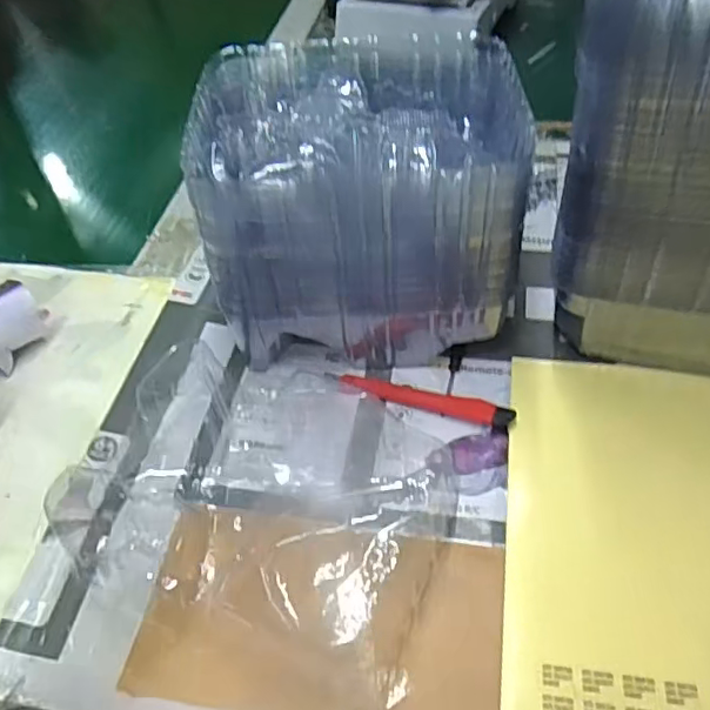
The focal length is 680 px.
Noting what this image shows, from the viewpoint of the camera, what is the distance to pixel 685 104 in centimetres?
33.7

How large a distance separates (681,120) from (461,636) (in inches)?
11.52

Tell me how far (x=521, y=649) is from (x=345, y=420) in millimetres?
182

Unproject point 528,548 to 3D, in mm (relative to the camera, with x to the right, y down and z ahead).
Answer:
(101, 113, 398)

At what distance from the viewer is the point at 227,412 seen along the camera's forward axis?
0.473m

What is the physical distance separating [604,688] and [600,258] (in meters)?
0.245

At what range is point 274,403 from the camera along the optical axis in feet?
1.577

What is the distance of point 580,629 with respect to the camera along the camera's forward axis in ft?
1.191

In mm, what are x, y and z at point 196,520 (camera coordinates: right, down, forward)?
(-97, 101, 415)

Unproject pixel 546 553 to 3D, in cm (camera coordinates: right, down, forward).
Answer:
(11.1, 11.5, 39.5)

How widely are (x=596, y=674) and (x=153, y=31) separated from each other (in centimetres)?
102.4

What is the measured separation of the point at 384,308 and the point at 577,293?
12.8cm

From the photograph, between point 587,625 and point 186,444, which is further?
point 186,444

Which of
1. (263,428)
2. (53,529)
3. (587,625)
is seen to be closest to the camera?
(587,625)

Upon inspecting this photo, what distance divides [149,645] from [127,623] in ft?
0.063

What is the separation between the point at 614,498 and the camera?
1.368 feet

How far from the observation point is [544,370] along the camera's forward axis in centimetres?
48.4

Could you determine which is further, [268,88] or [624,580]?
[268,88]

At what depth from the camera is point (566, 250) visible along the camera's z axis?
0.435m

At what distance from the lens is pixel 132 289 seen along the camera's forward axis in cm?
56.4

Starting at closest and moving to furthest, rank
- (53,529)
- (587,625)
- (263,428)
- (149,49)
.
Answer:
(587,625) < (53,529) < (263,428) < (149,49)

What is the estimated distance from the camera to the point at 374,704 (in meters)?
0.347
